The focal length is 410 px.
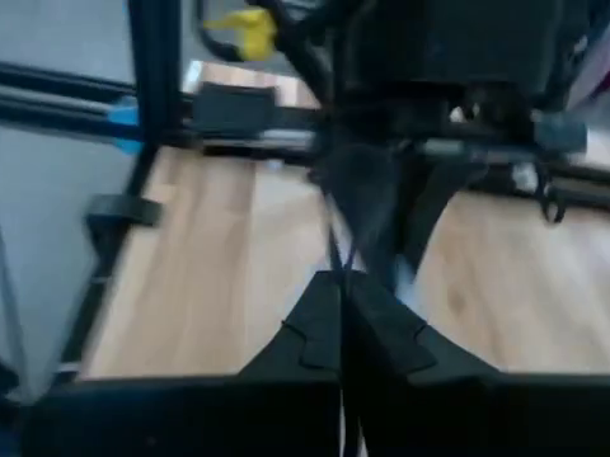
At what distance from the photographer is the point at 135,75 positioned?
37.4cm

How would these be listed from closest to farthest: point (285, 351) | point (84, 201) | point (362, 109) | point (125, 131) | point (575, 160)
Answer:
point (285, 351), point (362, 109), point (84, 201), point (125, 131), point (575, 160)

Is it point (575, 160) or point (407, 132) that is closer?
point (407, 132)

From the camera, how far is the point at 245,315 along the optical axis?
31.0 cm

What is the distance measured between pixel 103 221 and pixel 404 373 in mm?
330

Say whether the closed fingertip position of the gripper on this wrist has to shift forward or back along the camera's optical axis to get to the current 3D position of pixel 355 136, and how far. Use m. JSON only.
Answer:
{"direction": "forward", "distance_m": 0.063}

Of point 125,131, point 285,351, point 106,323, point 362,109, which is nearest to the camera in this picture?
point 285,351

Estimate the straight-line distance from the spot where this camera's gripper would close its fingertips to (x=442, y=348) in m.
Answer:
0.04

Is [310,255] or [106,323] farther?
[310,255]

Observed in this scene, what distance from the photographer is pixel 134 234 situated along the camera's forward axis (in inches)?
13.16

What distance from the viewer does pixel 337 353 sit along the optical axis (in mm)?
65

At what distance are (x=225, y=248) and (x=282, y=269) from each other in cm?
5.1

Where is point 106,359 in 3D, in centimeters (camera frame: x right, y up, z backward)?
(-12.9, -8.5, -26.6)

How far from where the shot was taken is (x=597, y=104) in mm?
2649

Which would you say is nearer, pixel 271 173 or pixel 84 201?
pixel 84 201

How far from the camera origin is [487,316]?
360mm

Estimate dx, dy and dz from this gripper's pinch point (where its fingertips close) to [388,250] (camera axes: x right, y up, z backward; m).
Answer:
(0.026, 0.008, -0.073)

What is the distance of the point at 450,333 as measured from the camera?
341mm

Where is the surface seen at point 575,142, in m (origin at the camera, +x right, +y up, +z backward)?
(0.125, 0.040, -0.190)

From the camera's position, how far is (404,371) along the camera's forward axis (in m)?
0.06

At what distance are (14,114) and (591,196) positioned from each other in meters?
0.64

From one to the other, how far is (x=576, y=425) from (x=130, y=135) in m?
0.43

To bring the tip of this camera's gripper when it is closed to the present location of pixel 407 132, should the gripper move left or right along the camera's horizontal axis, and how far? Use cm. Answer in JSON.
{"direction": "right", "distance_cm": 3.2}

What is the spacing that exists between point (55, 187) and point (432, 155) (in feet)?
1.08

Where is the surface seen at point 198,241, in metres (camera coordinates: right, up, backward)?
(-0.088, -0.011, -0.344)

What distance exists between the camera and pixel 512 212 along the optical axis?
46.7 centimetres

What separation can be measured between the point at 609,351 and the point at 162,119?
1.529ft
